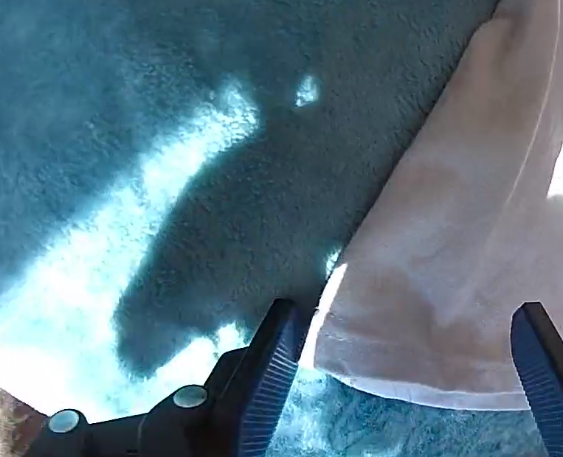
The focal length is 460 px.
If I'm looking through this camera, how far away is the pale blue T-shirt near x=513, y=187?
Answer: around 151 millimeters
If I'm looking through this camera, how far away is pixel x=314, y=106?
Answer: around 124 millimeters
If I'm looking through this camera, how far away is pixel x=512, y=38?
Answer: around 147 millimeters
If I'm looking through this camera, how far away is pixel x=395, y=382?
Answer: around 139 millimeters
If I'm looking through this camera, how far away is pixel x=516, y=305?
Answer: around 162 millimeters
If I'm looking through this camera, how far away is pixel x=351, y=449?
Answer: around 141 millimeters
